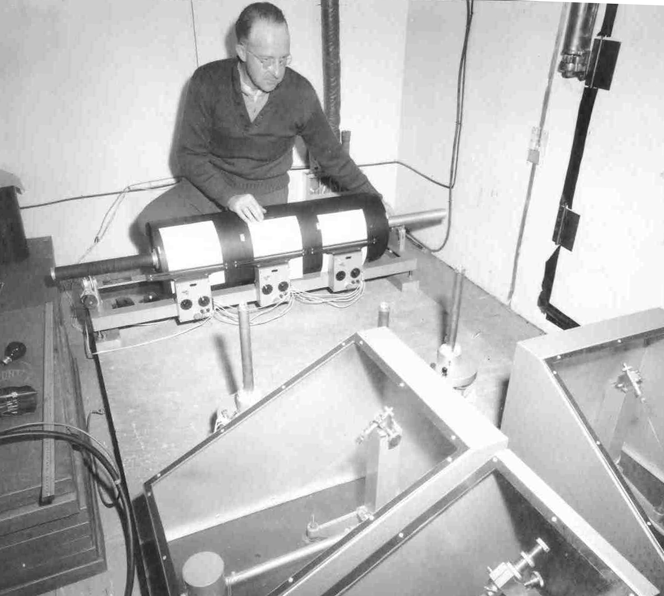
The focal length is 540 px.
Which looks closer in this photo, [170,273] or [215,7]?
[170,273]

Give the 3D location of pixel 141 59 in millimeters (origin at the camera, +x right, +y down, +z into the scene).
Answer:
(-913, -1142, 2564)

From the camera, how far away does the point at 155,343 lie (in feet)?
7.30

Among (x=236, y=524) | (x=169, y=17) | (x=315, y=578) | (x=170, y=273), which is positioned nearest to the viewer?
(x=315, y=578)

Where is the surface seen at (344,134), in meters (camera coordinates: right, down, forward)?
(0.07, -0.89, 2.91)

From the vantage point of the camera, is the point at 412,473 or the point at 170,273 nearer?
the point at 412,473

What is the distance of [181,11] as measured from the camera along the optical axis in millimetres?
2531

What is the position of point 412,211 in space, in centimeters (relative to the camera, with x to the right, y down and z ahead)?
(49, -52, 323)

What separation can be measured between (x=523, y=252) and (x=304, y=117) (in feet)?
3.76

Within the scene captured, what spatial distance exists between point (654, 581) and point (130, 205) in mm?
2685

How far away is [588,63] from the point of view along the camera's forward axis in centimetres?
187

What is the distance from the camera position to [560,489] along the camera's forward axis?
1.23 meters

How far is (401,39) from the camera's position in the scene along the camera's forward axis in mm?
2963

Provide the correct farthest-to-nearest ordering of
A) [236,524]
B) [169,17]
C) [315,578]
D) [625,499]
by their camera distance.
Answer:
[169,17], [236,524], [625,499], [315,578]

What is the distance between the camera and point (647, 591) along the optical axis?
704 mm

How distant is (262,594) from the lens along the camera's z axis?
44.6 inches

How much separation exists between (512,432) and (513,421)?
3 centimetres

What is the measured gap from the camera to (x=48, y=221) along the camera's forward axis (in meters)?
2.72

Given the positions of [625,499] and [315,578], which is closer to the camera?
[315,578]

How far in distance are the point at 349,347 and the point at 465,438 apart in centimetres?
38

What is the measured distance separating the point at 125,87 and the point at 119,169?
16.0 inches

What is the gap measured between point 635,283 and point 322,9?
196 centimetres

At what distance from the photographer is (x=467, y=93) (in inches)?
100
